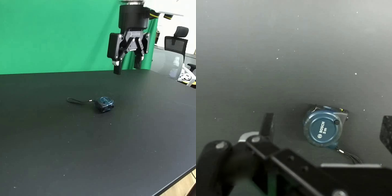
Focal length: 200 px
Let me check the distance from the spot at pixel (244, 82) to the spot at pixel (359, 8). [centimeters] Answer in JSON. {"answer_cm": 20.2}
Estimate the distance between the camera and the roundish blue measuring tape @ (323, 130). [centimeters] Answer in JSON. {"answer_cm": 29.6}
Tell me the distance from the viewpoint to the spot at pixel (379, 25). [centimeters] Answer in JSON. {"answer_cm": 28.6}
camera to the spot at pixel (335, 149) distance pls
[centimeters] Answer in JSON. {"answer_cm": 33.9}
is the spot at pixel (219, 67) further away than 15cm from cam
Answer in JSON. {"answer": true}
Looking at this photo, what's the depth of the spot at pixel (244, 82)? [centimeters] Answer in JSON. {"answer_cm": 32.1}
Between the spot at pixel (359, 8) and the spot at pixel (233, 144), which is nearer the lens? Answer in JSON. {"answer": "spot at pixel (359, 8)"}
Depth to the spot at pixel (386, 59), please. [centimeters] Answer in JSON. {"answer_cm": 29.7}
